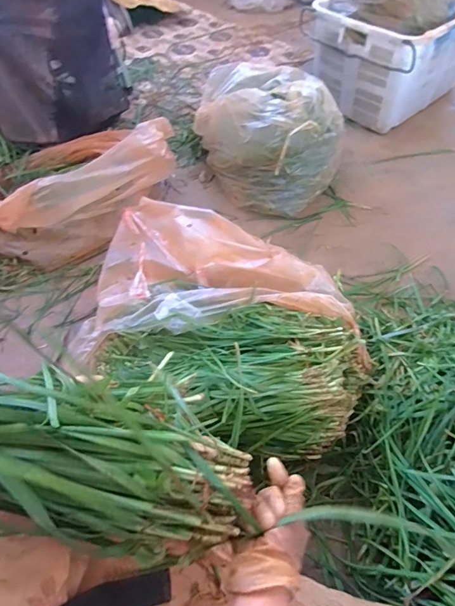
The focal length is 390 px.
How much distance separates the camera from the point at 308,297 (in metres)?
0.85

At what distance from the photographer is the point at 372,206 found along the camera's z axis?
1.21 meters

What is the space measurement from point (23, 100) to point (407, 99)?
1264mm

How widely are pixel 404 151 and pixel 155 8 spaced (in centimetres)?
139.3

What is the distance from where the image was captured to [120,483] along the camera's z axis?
0.36 meters

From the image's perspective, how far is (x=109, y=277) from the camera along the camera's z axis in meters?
1.03

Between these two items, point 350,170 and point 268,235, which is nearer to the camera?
point 268,235

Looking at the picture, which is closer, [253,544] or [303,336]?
[253,544]

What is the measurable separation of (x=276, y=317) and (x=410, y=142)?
0.97 metres

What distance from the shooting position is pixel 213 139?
1157mm

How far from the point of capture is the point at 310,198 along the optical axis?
120.0 centimetres

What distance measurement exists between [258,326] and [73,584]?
0.56 meters

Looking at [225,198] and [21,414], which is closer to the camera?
[21,414]

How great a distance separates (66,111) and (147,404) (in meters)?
1.21

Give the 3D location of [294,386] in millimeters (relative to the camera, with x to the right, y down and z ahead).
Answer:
(122, 152, 693)

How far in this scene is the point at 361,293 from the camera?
1.03 metres

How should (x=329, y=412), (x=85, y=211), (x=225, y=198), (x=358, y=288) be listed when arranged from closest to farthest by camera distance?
1. (x=329, y=412)
2. (x=358, y=288)
3. (x=85, y=211)
4. (x=225, y=198)

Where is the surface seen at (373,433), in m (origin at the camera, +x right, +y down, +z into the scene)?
(0.293, 0.262, 0.761)

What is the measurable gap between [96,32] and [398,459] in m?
1.50

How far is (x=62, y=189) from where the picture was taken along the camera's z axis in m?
1.09

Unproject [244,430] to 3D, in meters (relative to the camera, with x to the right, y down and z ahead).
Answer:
(0.033, 0.239, 0.724)

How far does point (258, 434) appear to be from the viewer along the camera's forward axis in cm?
71.8

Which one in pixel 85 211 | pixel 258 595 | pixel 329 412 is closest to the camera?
pixel 258 595
